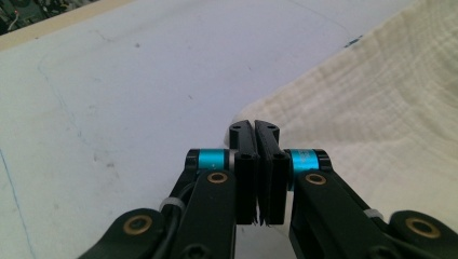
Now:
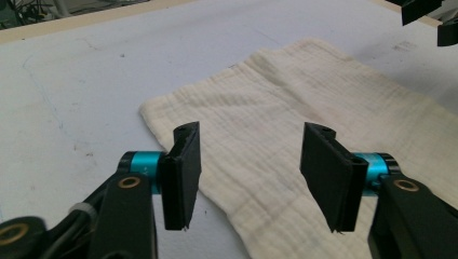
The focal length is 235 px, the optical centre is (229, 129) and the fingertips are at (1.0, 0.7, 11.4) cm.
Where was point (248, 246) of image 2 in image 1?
out of view
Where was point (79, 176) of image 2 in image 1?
[101, 191]
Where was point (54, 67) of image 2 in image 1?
[69, 66]
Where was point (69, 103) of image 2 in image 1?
[86, 106]
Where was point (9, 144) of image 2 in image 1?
[30, 157]
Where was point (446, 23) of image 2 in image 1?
out of view
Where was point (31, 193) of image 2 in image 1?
[55, 213]
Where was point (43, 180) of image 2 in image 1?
[66, 197]
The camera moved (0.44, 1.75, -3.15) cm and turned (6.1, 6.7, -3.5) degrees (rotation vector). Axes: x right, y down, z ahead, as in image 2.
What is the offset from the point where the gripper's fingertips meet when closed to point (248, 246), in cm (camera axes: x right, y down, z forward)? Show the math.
Match in image 1: out of view, so can't triangulate
Estimated depth ~ 15.7 cm
Right of the camera = (x - centre x) * depth / focal length = (248 - 229) * 15.7 / 235 = 1.3 cm
Down from the camera = (y - centre y) * depth / focal length = (246 - 129) * 15.7 / 235 = 7.8 cm
From the fingertips = (right, down, depth) - fingertips = (1.3, 7.8, 15.7) - (1.0, 0.7, 11.4) = (0.3, 7.1, 4.3) cm
Between the fingers? no
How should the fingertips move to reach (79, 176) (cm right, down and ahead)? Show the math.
Match in image 1: (101, 191)
Lens distortion: small
Corrected for the turn = (101, 191) rotated by (-6.1, -6.7, 3.5) degrees = (52, 215)
Disparity in y = 215 - 176 = 39 px
Pixels from centre = 215 - 129 = 86 px
Depth = (focal length * move down - pixels from centre * move ahead) / disparity = (235 * 1.75 - 86 * (-3.15)) / 39 = (411.25 - (-270.9)) / 39 = 682.15 / 39 = 17.5 cm
Right of the camera = (x - centre x) * depth / focal length = (79 - 229) * 17.5 / 235 = -11.2 cm
Down from the camera = (y - centre y) * depth / focal length = (176 - 129) * 17.5 / 235 = 3.5 cm
From the fingertips = (right, down, depth) - fingertips = (-11.2, 3.5, 17.5) - (1.0, 0.7, 11.4) = (-12.2, 2.8, 6.1) cm
Between the fingers? no
